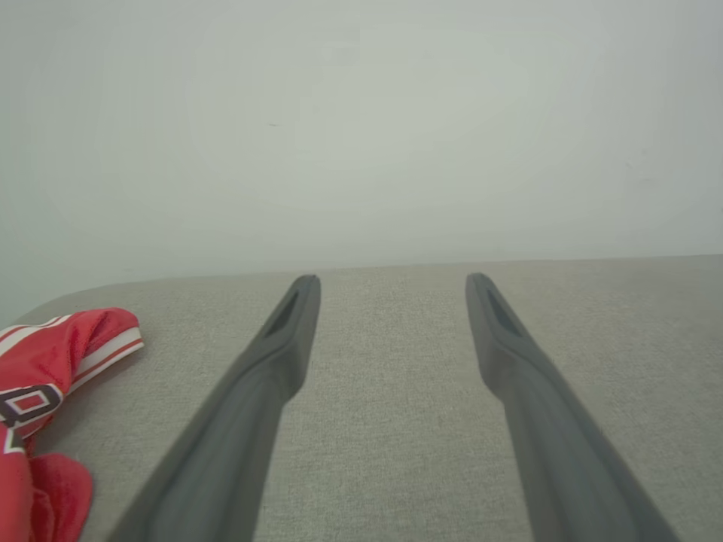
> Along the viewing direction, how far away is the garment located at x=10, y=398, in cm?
23.6 cm
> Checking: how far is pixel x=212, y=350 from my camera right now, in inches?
13.5 in
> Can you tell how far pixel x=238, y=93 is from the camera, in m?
0.531 m
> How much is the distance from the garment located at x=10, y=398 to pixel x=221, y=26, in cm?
47.7 cm
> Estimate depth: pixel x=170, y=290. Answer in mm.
460 mm
